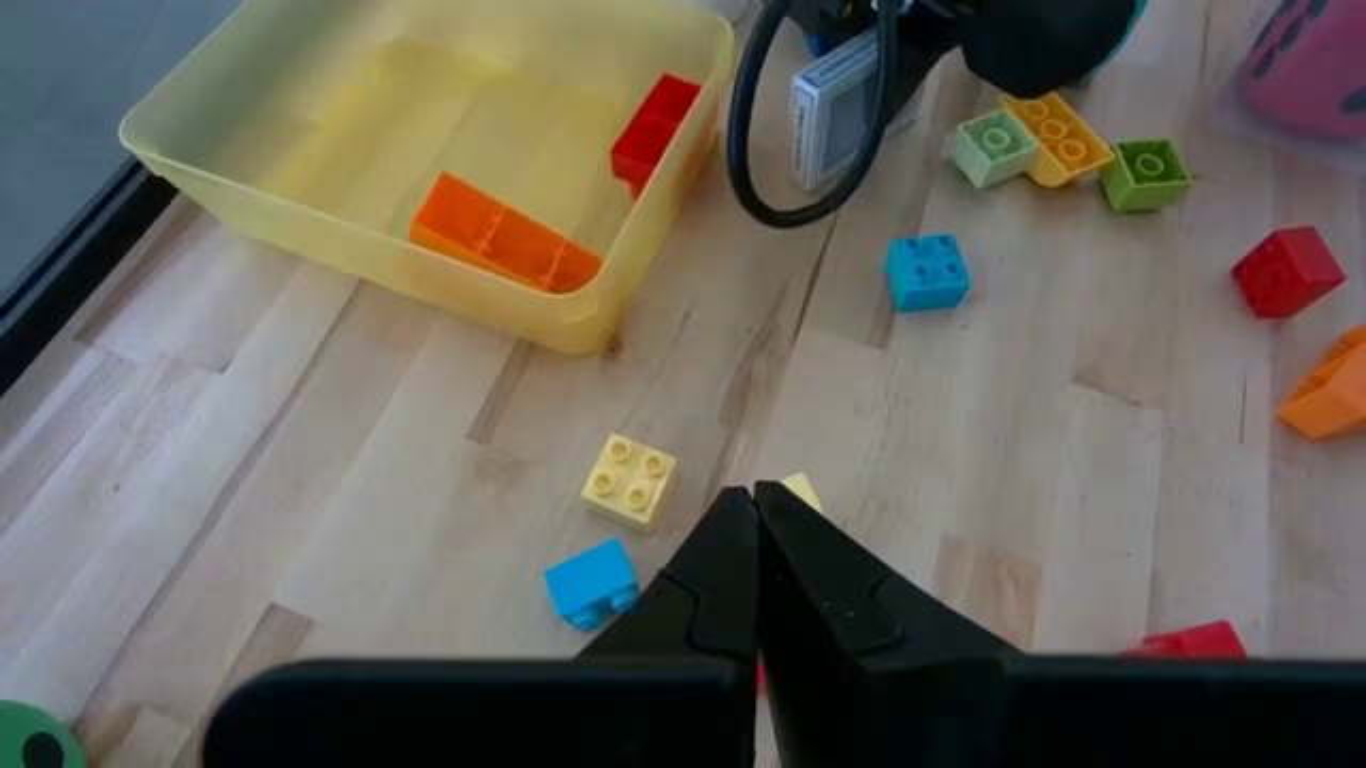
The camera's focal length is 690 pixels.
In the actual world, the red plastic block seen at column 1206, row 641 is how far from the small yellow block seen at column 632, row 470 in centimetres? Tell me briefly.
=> Best guess: 22.8 centimeters.
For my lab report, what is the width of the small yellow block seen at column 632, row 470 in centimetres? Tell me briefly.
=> It's about 3.3 centimeters across.
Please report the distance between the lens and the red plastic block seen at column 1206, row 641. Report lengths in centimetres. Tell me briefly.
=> It's about 25.3 centimeters away.
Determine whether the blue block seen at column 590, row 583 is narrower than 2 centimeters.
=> No
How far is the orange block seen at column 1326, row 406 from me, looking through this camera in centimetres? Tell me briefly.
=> Looks like 30.3 centimeters.
